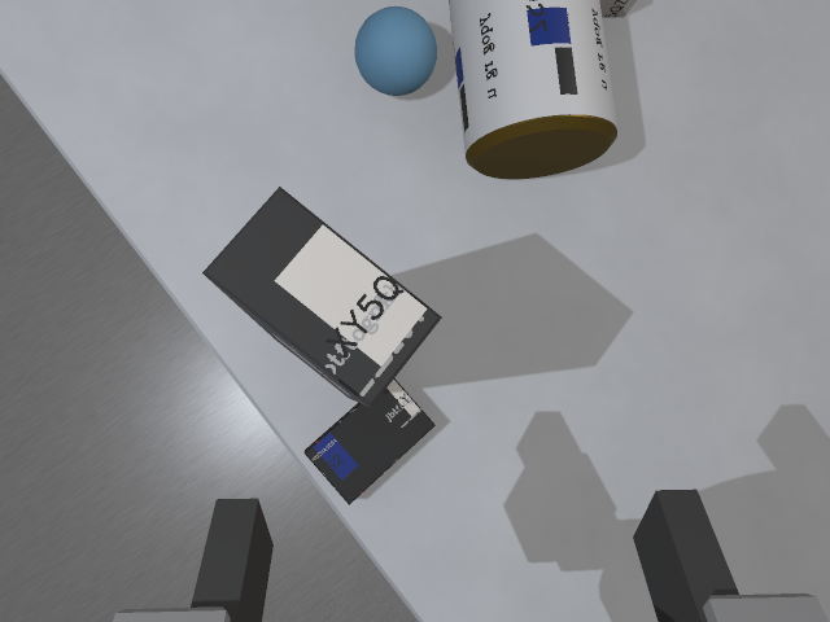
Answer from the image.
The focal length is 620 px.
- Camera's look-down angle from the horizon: 79°
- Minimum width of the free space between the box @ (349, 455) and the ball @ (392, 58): 145 mm
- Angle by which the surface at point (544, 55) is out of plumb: 78°
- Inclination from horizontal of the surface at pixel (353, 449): 0°
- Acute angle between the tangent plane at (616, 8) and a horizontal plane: 90°
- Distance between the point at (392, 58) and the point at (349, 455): 193 mm
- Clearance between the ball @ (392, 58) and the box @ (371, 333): 113 mm
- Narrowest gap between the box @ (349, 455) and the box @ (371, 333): 5 mm
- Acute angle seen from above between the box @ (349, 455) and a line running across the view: 42°
